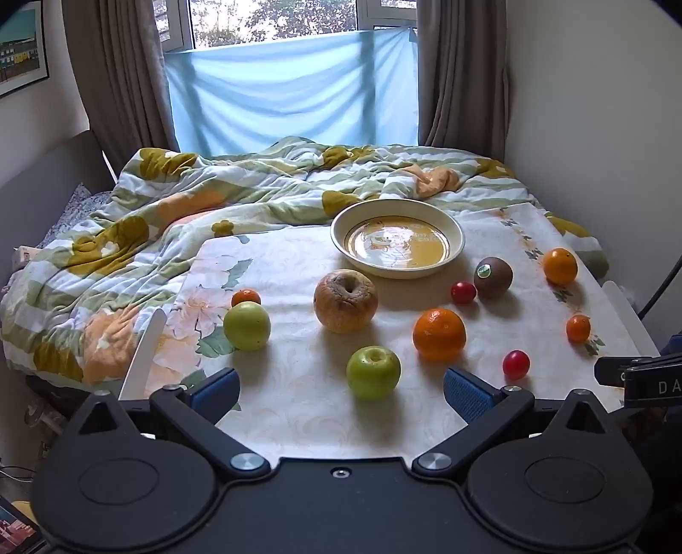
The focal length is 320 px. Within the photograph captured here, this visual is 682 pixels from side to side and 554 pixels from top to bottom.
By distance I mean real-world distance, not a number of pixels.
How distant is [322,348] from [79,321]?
749mm

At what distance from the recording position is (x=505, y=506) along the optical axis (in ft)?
0.141

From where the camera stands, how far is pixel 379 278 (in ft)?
1.381

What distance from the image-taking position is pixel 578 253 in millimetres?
602

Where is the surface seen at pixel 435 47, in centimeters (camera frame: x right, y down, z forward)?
(42.6, -113.3, 105.4)

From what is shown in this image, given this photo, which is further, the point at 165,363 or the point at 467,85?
the point at 467,85

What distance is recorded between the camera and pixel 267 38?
1132 millimetres

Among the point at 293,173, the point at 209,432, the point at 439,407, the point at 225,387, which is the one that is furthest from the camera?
the point at 293,173

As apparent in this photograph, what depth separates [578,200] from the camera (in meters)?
0.860

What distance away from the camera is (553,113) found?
858 mm

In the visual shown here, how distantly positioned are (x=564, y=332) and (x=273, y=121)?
62.21 inches

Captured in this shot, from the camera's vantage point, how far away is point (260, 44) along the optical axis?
1139mm

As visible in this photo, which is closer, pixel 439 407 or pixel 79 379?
pixel 439 407

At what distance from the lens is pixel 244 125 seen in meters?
1.422

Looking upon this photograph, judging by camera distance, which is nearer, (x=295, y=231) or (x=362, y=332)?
(x=362, y=332)

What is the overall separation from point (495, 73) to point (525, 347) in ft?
4.707

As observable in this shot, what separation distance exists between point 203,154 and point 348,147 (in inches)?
31.72

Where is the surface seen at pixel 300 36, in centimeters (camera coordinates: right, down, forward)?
(-19.7, -125.5, 113.4)

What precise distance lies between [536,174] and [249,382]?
4.413ft

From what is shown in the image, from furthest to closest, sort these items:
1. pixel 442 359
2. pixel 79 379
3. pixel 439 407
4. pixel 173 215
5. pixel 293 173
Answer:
pixel 293 173
pixel 173 215
pixel 79 379
pixel 442 359
pixel 439 407

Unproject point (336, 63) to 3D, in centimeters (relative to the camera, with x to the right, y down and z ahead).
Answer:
(-2.1, -114.5, 124.5)

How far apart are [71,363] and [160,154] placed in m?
0.829

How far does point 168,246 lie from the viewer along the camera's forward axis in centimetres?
82.1
